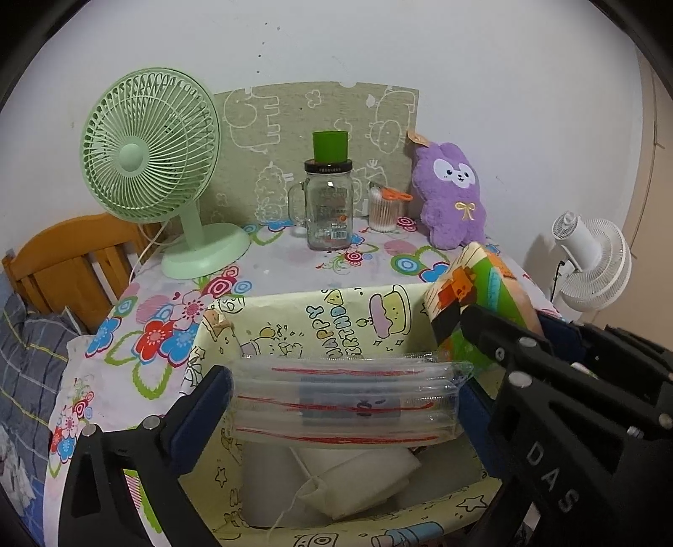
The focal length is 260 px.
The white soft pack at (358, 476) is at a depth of 13.1 centimeters.
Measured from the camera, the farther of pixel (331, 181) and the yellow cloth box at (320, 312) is pixel (331, 181).
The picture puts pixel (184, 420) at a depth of 6.5 centimeters.
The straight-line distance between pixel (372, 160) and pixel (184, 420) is 51.2 centimeters.
